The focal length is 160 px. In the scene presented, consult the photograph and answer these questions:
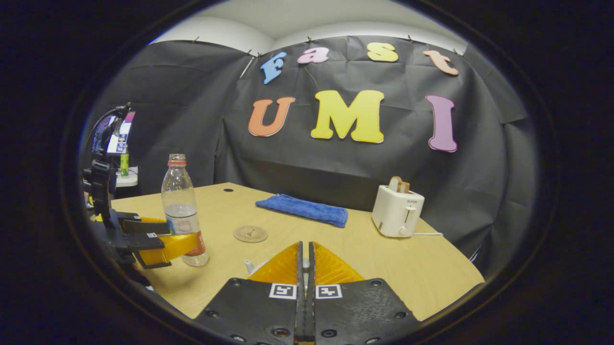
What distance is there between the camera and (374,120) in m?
0.610

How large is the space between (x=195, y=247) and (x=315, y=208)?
473 mm

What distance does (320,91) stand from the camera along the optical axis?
73.7cm

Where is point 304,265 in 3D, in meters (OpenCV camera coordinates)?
(-0.003, 0.075, 0.097)

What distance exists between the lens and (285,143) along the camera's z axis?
817 mm

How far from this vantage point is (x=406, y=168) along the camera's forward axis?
0.557 metres

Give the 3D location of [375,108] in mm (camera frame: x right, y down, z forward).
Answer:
(315, -364, 602)

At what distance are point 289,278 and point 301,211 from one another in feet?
1.582

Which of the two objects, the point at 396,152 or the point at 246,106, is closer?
the point at 396,152

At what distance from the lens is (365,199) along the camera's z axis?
2.155 ft

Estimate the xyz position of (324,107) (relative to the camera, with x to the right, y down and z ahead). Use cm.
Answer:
(8.1, -41.8, 72.9)

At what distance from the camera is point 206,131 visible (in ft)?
2.984

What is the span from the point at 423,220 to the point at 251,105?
1334 mm

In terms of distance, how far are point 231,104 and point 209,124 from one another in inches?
9.81

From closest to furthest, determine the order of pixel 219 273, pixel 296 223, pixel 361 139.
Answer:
pixel 219 273, pixel 296 223, pixel 361 139

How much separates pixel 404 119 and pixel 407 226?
0.503 m

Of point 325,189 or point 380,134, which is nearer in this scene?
point 380,134

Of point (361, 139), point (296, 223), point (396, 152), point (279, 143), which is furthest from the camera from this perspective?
point (279, 143)

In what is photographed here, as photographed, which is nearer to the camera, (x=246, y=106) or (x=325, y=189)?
(x=325, y=189)

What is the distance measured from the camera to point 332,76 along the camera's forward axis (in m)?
0.698

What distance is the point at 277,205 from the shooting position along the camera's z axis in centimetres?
58.6

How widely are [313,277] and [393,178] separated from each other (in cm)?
55.4

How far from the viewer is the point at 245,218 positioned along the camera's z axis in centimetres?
46.8
